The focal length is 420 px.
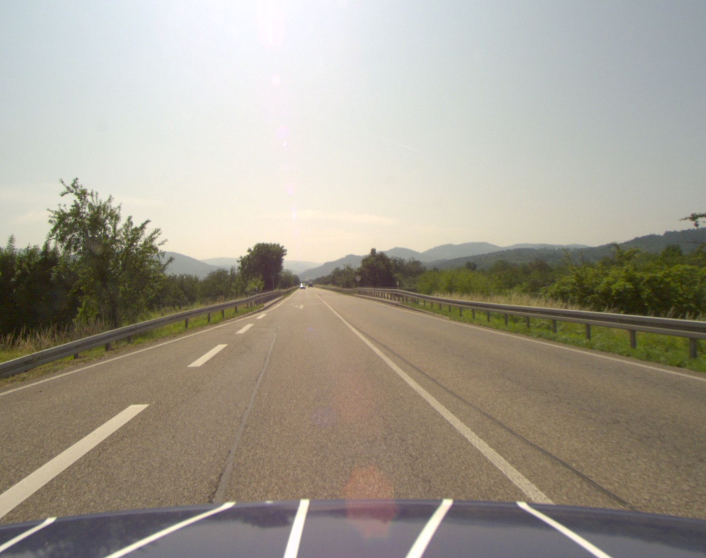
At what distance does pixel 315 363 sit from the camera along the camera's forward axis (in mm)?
8937

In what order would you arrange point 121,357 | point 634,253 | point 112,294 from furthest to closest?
point 634,253
point 112,294
point 121,357

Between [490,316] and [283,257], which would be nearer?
[490,316]

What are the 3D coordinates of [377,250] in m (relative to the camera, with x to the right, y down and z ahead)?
(3.64, -4.90, 75.87)

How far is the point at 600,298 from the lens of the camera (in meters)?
23.8

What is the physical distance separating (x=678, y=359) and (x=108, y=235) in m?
19.3

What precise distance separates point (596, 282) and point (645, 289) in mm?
3885

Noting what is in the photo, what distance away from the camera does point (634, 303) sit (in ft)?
68.3

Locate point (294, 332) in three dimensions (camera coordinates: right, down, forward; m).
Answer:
(-2.13, 1.88, 14.55)

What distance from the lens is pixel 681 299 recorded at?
2021cm

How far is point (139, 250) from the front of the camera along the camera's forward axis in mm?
16593

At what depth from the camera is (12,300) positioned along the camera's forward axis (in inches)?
1279

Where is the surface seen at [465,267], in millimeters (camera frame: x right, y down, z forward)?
(20271, -1950, 82178)

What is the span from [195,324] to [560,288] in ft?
60.0

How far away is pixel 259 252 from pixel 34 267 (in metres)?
41.5

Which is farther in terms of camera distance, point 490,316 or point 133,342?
point 490,316

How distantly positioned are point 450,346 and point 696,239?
38.6 feet

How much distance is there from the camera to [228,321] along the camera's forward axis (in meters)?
19.0

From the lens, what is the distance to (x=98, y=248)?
1635cm

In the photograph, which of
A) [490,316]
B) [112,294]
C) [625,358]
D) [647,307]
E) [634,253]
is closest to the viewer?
[625,358]

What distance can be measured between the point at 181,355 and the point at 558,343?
9.47 metres

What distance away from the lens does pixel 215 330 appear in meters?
15.7

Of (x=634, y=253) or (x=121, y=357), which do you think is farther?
(x=634, y=253)
